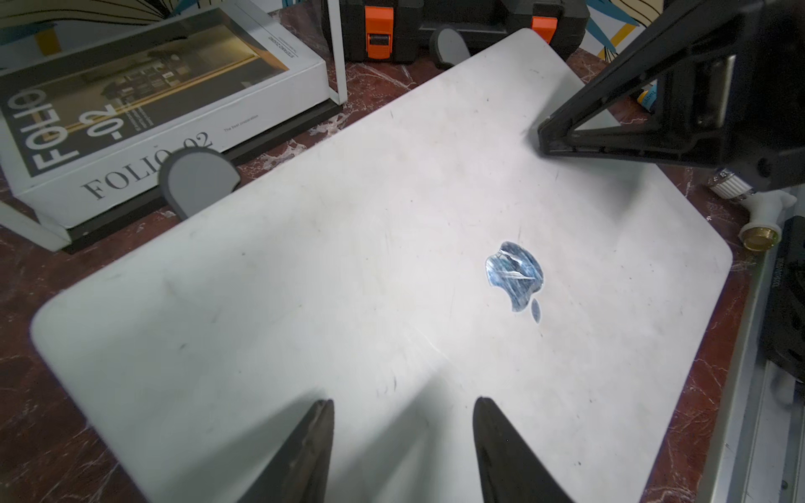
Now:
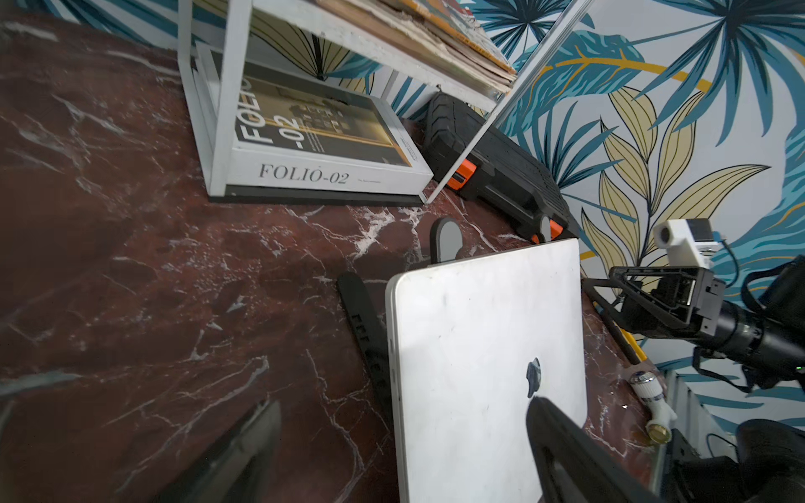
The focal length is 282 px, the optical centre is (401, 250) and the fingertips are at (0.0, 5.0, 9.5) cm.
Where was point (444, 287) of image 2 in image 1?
[161, 270]
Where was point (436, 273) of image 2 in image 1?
[133, 260]
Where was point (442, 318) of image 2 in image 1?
[176, 319]
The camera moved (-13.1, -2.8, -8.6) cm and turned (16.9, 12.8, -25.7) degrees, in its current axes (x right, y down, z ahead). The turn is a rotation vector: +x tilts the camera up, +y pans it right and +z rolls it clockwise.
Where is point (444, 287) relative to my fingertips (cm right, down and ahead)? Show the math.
In image 1: (161, 270)
Lens distortion: small
Without the rotation = (161, 270) rotated by (-16.9, -12.8, 25.7) degrees = (24, 215)
Shift in x = 24 - 444 = -420 px
Pixels from centre = 24 - 401 = -377 px
Depth = (focal length * move right - pixels from centre * move ahead) / shift = (282 * (-13.1) - (-377) * (-8.6)) / (-420) = (-3694.2 - 3242.2) / (-420) = -6936.4 / (-420) = 16.5 cm
Right of the camera ~ 2.5 cm
Down from the camera ~ 2.0 cm
Offset = (right, down, depth) - fingertips = (2.5, 2.0, 16.5) - (0.0, 5.0, 9.5) = (2.5, -3.0, 7.0) cm
Between the fingers? no
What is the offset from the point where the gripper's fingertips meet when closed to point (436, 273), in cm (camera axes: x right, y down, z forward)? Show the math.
In image 1: (133, 260)
Lens distortion: small
Without the rotation = (133, 260) rotated by (-16.9, -12.8, 25.7) degrees = (-4, 188)
Shift in x = -4 - 436 = -440 px
Pixels from centre = -4 - 401 = -405 px
Depth = (focal length * move right - pixels from centre * move ahead) / shift = (282 * (-13.1) - (-405) * (-8.6)) / (-440) = (-3694.2 - 3483) / (-440) = -7177.2 / (-440) = 16.3 cm
Right of the camera = (x - centre x) * depth / focal length = (436 - 401) * 16.3 / 282 = 2.0 cm
Down from the camera = (y - centre y) * depth / focal length = (273 - 250) * 16.3 / 282 = 1.3 cm
Offset = (right, down, depth) - fingertips = (2.0, 1.3, 16.3) - (0.0, 5.0, 9.5) = (2.0, -3.7, 6.8) cm
Between the fingers? no
